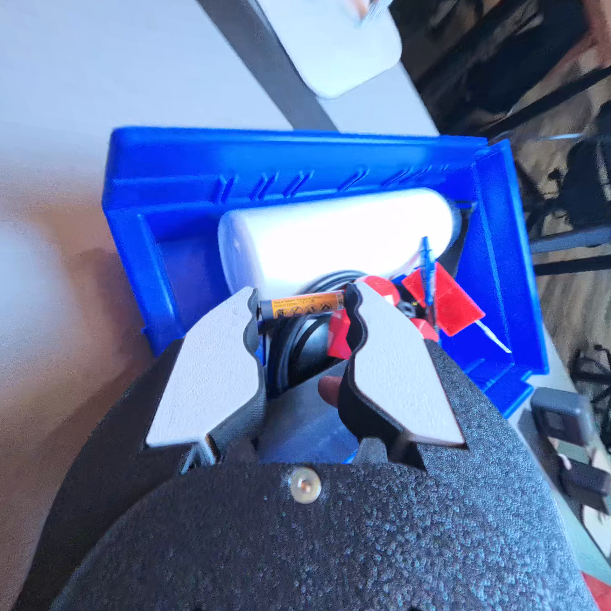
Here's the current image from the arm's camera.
**The surface at column 332, row 330 — depth? Answer in cm.**
17.1 cm

**Let me know the depth of the surface at column 27, row 284. Answer in cm.**
14.7 cm

**Give me the depth of the surface at column 520, row 129. Answer in cm.**
201.0 cm

**Relative to the surface at column 79, row 300, how far back does the surface at column 585, row 442 sit? Answer in cm.**
22.9 cm

**What is the Euclidean distance between the surface at column 106, row 398 and the surface at column 332, row 330? Answer in cm.**
15.1 cm

**How much distance separates the camera from the surface at column 106, row 398? Answer in cm.**
16.3 cm

**What distance is the surface at column 149, row 183 from the camera at? Answer in cm.**
11.3 cm

